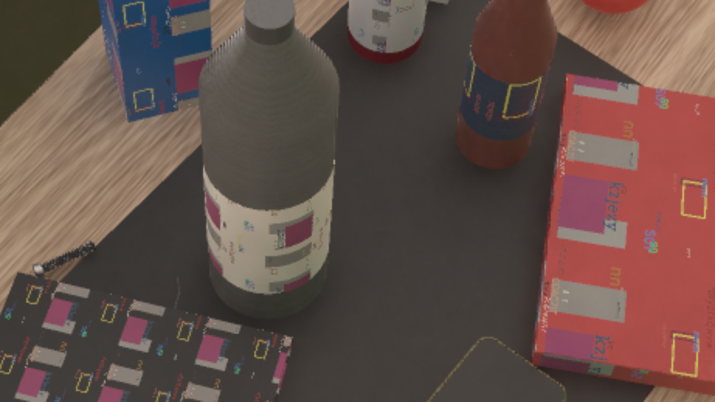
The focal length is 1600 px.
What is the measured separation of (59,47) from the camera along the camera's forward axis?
5.976 feet

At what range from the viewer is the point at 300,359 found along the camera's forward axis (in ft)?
3.796

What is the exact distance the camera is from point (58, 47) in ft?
5.965

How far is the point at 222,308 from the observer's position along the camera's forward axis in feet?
3.856

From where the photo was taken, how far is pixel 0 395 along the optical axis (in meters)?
1.113

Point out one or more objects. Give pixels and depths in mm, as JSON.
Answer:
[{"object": "bolt", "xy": [62, 259], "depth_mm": 1179}]

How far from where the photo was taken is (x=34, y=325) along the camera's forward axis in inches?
44.96

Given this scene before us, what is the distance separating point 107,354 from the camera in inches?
44.60
